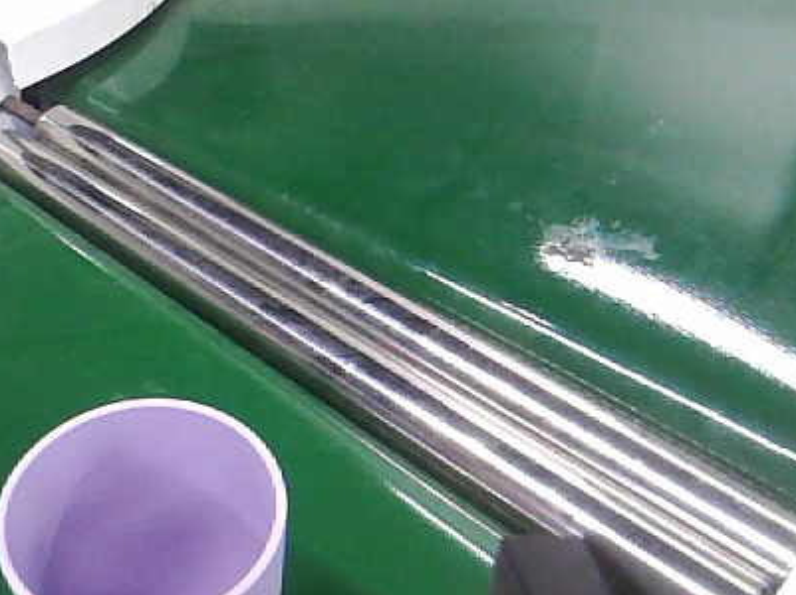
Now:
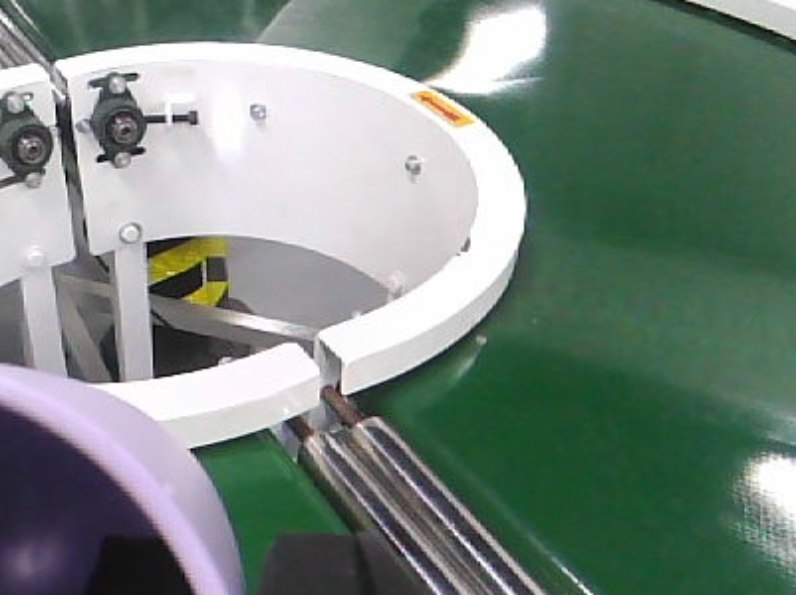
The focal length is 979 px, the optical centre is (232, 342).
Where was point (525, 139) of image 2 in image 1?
out of view
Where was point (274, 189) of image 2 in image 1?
out of view
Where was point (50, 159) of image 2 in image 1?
out of view
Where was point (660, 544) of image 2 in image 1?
[364, 146]
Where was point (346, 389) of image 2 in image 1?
[20, 83]
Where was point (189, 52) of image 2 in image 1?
out of view
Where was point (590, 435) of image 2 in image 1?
[287, 75]
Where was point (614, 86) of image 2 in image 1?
out of view
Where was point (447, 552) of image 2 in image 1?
[148, 201]
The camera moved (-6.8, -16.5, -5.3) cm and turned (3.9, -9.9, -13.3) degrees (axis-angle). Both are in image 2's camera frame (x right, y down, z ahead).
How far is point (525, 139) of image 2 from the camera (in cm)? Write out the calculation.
In image 1: out of view, so can't triangulate
Depth by eye ≈ 98.8 cm
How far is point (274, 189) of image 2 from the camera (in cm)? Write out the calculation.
In image 1: out of view, so can't triangulate
Depth by eye ≈ 111.3 cm
